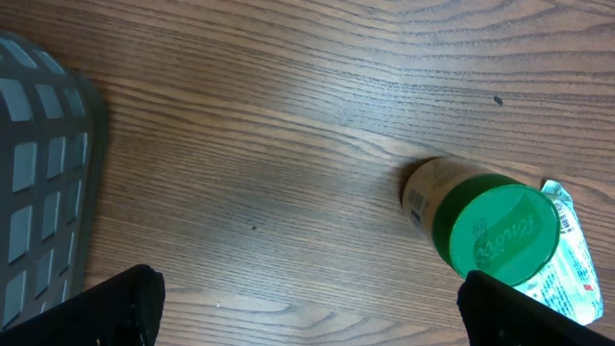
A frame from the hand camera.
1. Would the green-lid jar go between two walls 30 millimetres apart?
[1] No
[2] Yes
1
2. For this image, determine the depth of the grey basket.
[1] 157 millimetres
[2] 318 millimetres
1
